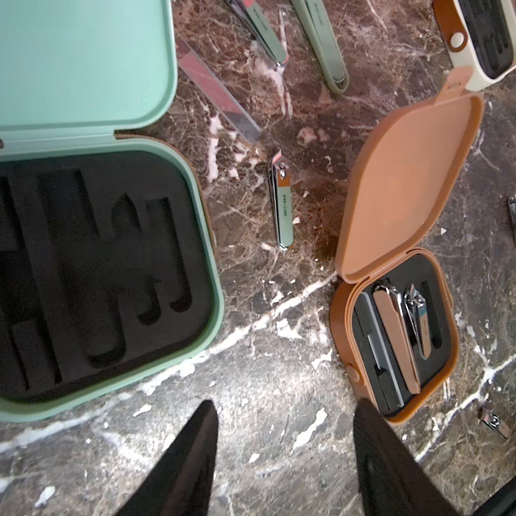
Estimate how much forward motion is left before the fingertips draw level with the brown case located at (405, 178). 11cm
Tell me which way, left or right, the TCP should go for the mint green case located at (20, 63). Left
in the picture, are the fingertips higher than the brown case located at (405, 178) No
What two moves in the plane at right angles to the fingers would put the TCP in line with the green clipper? Left 0cm; up 3cm
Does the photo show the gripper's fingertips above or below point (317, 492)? Above
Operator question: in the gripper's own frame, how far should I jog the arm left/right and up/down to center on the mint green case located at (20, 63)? Left 10cm; up 10cm
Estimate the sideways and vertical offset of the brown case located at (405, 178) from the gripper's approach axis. Right 7cm; up 4cm
